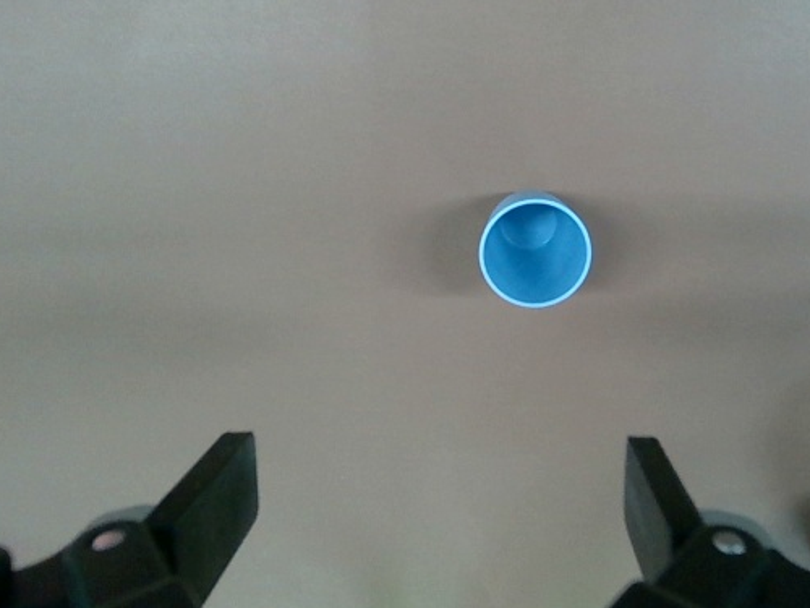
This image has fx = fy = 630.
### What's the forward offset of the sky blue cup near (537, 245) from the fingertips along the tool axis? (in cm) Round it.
38

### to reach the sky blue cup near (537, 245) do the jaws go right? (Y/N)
Y

